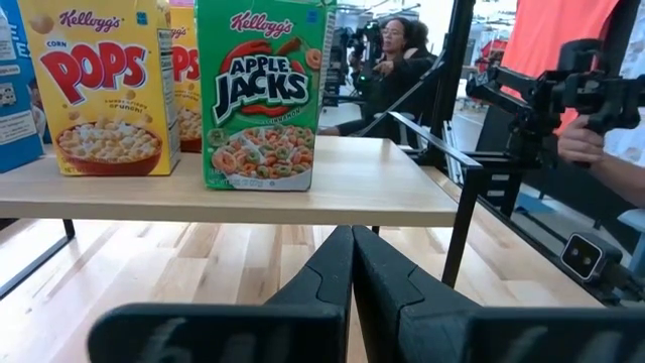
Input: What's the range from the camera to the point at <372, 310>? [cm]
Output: Approx. 7.8 cm.
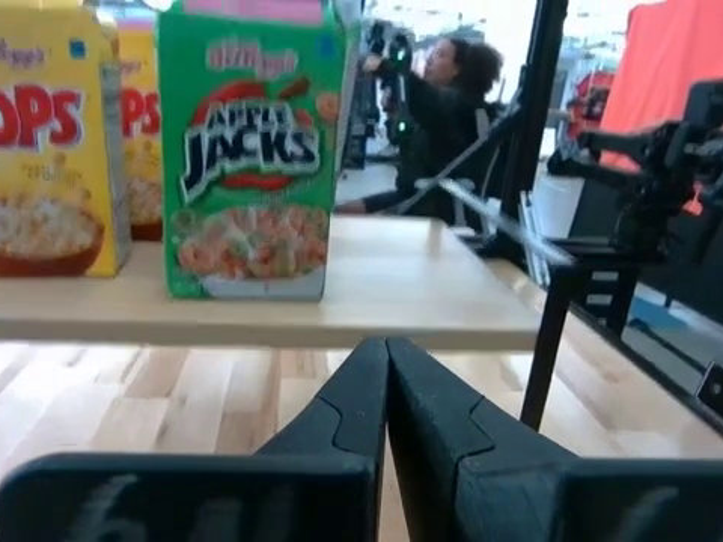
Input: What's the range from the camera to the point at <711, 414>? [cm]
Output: Approx. 40.8 cm.
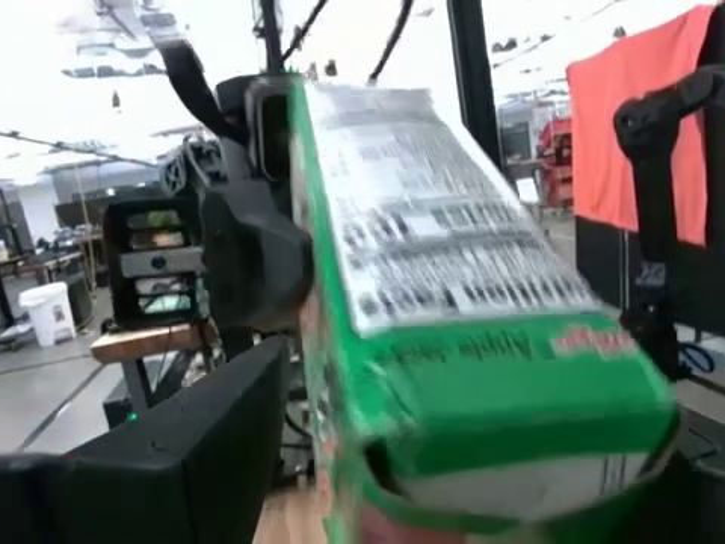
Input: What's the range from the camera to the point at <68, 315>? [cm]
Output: Approx. 488.3 cm.
